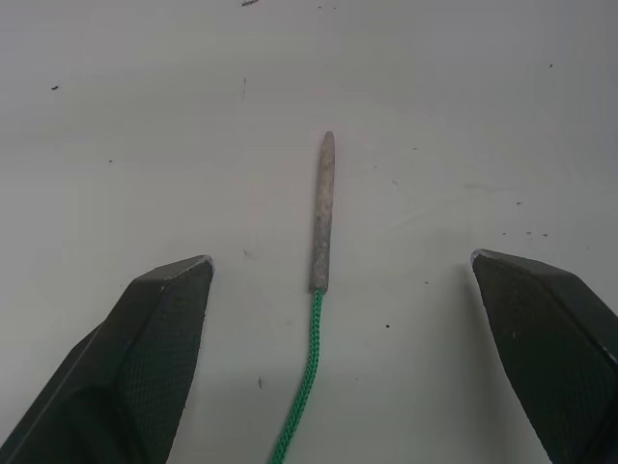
Estimate how far from the lens point (389, 200) is.
a. 6.1 centimeters b. 11.6 centimeters

b

For the log: distance between point (582, 367) and point (414, 317)?
a. 7.2 centimeters b. 4.3 centimeters

b

Which one is less deep in the scene, point (305, 248) or point (175, 399)?
a. point (175, 399) b. point (305, 248)

a

